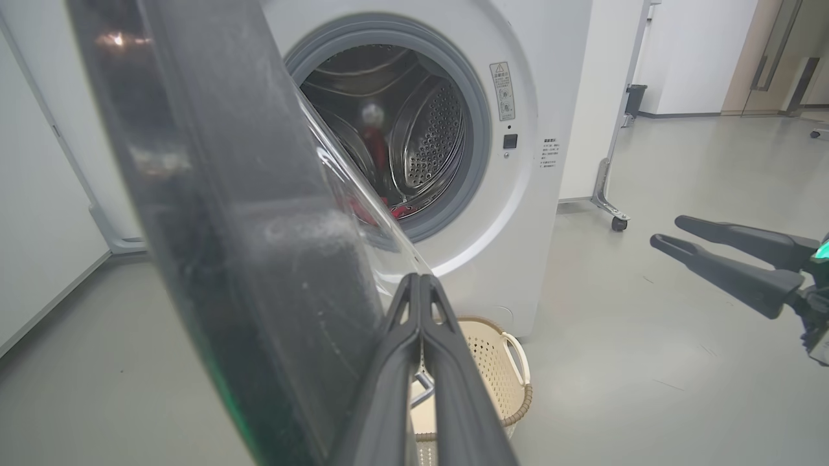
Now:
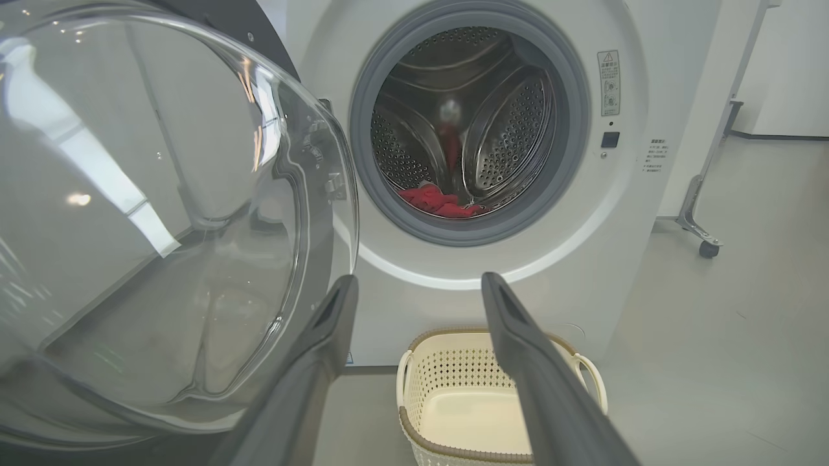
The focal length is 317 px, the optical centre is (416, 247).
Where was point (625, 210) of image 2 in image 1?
[530, 202]
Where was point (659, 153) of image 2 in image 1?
[552, 150]
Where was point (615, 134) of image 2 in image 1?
[514, 136]
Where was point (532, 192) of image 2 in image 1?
[448, 192]
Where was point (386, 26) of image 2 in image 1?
[290, 45]
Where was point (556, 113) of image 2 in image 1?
[460, 120]
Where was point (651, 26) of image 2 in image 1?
[531, 41]
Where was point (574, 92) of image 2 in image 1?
[473, 101]
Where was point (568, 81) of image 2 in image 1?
[467, 91]
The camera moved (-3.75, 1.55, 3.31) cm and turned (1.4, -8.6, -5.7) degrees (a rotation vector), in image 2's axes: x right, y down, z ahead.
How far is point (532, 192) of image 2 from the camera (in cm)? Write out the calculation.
Match in image 1: (448, 192)
Lens distortion: small
With the camera's turn undone = (448, 192) rotated by (-1.4, 8.6, 5.7) degrees = (502, 204)
Shift in x = 502 - 532 = -30 px
Pixels from centre = 502 - 416 = 86 px
Depth = (focal length · move right - pixels from centre · move ahead) / shift = (317 · (-3.75) - 86 · 3.31) / (-30) = (-1188.75 - 284.66) / (-30) = -1473.41 / (-30) = 49.1 cm
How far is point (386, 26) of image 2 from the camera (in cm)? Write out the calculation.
Match in image 1: (290, 45)
Lens distortion: small
With the camera's turn undone = (290, 45) rotated by (-1.4, 8.6, 5.7) degrees = (362, 55)
Shift in y = 55 - 26 = 29 px
Pixels from centre = 55 - 247 = -192 px
Depth = (focal length · move down - pixels from centre · move ahead) / shift = (317 · 1.55 - (-192) · 3.31) / 29 = (491.35 - (-635.52)) / 29 = 1126.87 / 29 = 38.9 cm
